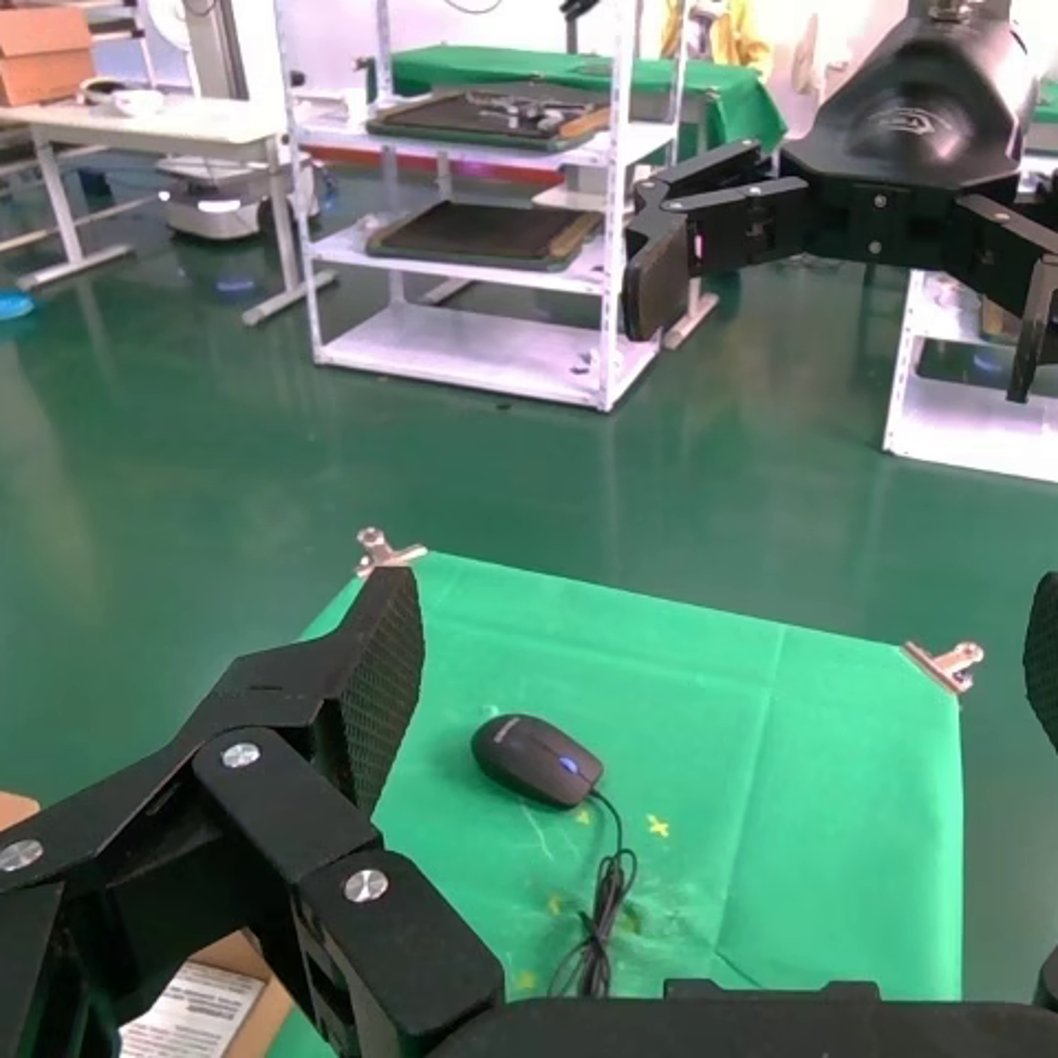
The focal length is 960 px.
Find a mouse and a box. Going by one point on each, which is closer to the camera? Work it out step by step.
Mouse: pixel (530, 754), depth ~ 71.5 cm
Box: pixel (18, 49), depth ~ 275.3 cm
Comparison: 71.5 < 275.3
Closer to the camera: mouse
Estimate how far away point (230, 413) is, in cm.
253.7
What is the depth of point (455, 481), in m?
2.302
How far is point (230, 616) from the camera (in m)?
1.855
